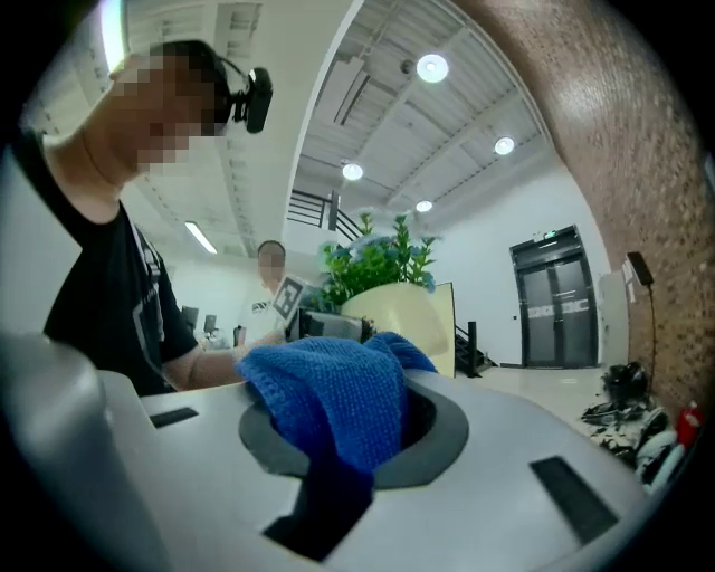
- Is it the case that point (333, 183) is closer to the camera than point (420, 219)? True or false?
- true
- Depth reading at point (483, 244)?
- approximately 14.2 feet
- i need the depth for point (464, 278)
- approximately 15.8 feet
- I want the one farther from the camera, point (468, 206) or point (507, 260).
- point (468, 206)
